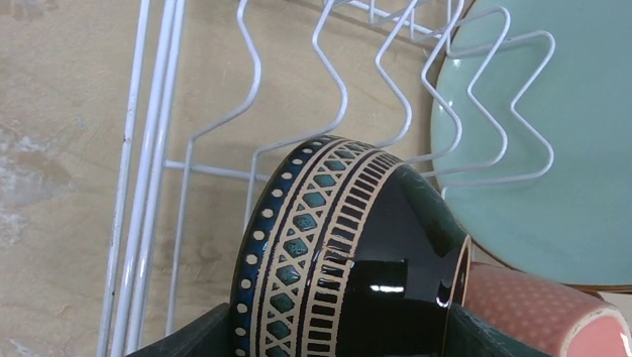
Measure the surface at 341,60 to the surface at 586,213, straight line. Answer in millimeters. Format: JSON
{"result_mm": 162}
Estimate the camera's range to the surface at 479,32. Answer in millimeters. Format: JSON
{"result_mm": 269}
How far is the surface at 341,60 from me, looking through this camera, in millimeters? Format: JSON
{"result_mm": 273}
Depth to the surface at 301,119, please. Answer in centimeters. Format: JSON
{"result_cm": 26}
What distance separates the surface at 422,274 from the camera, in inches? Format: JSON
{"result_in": 5}
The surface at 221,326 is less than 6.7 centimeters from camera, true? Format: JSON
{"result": false}
